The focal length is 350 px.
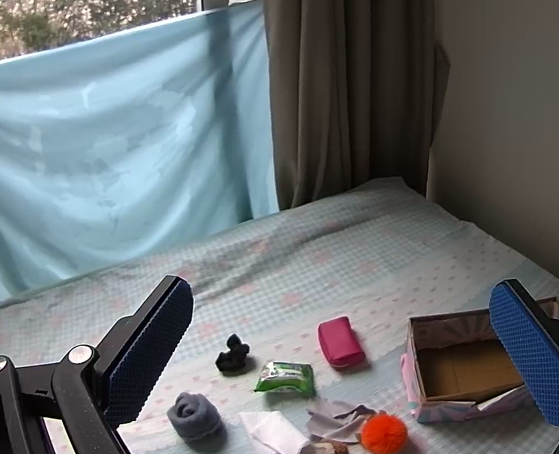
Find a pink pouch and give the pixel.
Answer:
(340, 342)

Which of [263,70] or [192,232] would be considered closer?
[263,70]

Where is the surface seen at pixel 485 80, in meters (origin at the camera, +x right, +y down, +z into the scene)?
(0.570, -0.408, 0.802)

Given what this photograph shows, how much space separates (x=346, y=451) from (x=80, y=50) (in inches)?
43.56

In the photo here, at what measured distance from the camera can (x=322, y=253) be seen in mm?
901

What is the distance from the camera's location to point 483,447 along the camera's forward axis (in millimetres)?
433

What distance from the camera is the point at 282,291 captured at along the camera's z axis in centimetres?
82.2

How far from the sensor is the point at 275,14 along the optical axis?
0.80m

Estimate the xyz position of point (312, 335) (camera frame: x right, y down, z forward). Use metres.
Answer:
(0.062, 0.228, 0.711)

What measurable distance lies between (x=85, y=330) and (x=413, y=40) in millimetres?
1254

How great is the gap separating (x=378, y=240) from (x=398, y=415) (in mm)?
496

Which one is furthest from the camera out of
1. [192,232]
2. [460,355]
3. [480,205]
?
[192,232]

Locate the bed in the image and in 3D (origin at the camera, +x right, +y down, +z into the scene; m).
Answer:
(343, 265), at (0.156, 0.096, 0.863)

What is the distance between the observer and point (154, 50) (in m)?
0.88

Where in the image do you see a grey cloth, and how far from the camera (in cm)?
(340, 419), 54.6 cm

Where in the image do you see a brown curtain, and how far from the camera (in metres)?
[343,19], 0.842 metres

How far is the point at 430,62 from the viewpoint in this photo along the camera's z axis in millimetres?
940

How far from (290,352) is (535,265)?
0.66 meters

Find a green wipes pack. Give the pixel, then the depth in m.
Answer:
(286, 378), 0.592 m

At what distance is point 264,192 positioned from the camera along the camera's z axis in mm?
1199

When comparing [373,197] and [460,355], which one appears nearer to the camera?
[460,355]

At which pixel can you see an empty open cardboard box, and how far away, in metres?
(463, 371), 0.556 metres

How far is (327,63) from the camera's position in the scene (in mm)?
857
